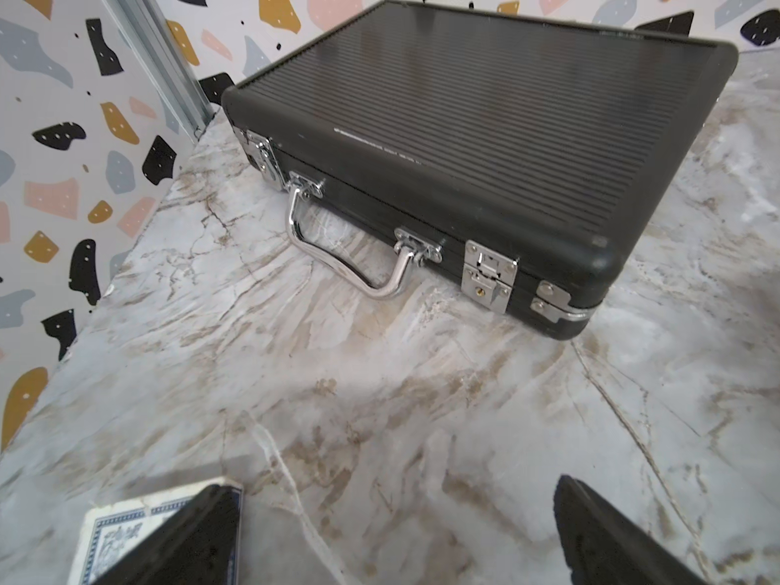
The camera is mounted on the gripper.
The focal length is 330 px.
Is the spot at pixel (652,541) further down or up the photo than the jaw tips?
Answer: down
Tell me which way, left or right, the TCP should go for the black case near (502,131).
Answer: right
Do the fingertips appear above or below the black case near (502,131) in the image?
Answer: below
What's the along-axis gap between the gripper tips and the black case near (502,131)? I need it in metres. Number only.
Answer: 0.146
